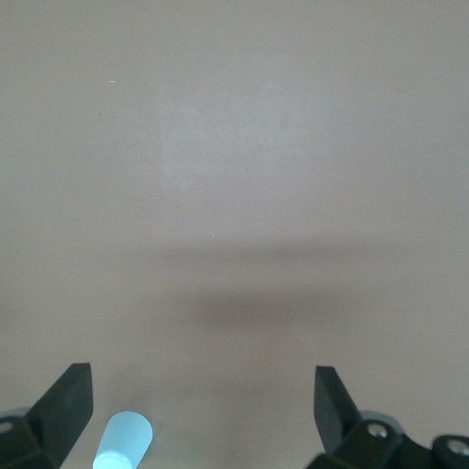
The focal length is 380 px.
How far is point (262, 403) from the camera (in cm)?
59.0
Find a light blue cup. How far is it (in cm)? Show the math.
Pixel: (128, 434)
Edge pixels: (102, 435), (145, 452)
Span in the image = sqrt((145 - 102)^2 + (452 - 435)^2) = 46 px
True span ≈ 6.8 cm
Distance = focal length * true span / span in the image = 380 * 6.8 / 46 = 56.2 cm
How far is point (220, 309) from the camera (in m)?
0.571
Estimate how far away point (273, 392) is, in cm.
58.7
